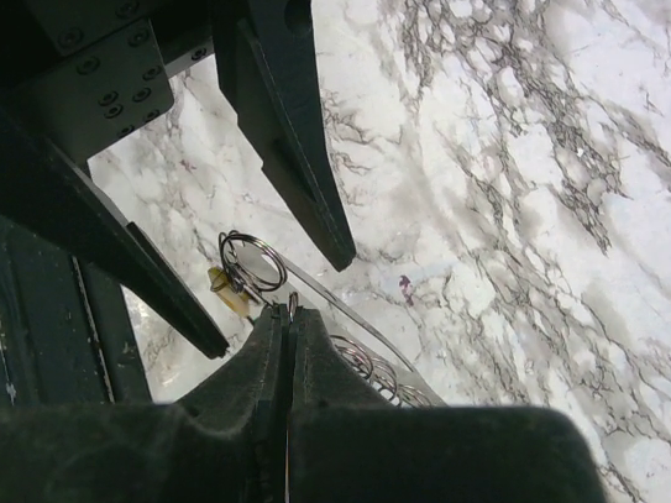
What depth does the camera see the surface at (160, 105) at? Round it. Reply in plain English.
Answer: The distance between the lens and the surface at (160, 105) is 6 inches.
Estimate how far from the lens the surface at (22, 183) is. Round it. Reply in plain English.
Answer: Along the camera's viewing axis, the surface at (22, 183) is 4 inches out.
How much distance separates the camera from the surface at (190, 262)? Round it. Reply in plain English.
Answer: The surface at (190, 262) has a depth from the camera of 15 inches.
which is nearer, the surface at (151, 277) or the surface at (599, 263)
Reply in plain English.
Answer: Of the surface at (151, 277) and the surface at (599, 263), the lower depth value goes to the surface at (151, 277).
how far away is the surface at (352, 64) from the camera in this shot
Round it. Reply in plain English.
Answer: The range from the camera to the surface at (352, 64) is 17 inches.
